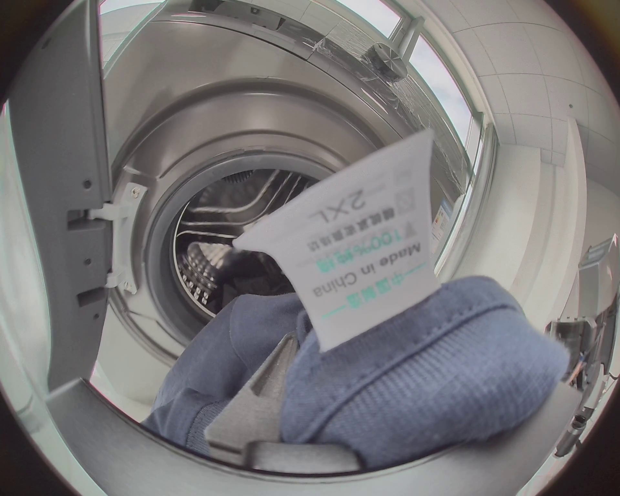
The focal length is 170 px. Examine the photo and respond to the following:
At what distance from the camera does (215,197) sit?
0.389 metres

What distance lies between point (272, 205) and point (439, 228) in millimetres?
401

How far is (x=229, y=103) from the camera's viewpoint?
0.395ft

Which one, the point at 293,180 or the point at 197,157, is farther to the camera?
the point at 293,180

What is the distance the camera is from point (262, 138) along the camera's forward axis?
5.73 inches

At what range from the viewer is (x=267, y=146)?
148 millimetres

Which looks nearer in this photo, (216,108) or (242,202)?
(216,108)

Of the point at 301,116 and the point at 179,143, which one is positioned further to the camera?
the point at 301,116

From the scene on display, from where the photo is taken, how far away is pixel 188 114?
11.0 cm

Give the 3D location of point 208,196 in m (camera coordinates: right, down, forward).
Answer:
(-0.264, -0.132, 0.384)

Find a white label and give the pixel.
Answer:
(362, 246)

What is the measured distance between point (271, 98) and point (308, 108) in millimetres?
40

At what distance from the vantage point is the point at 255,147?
0.144 meters

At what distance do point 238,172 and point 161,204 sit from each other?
0.279 ft

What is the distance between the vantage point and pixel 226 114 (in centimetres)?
12.5

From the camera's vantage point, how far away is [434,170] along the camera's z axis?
22.3 cm

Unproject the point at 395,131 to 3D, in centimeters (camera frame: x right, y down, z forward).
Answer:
(11.2, -15.3, 17.9)

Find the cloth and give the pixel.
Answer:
[420, 380]

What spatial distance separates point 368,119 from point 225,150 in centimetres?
16.5
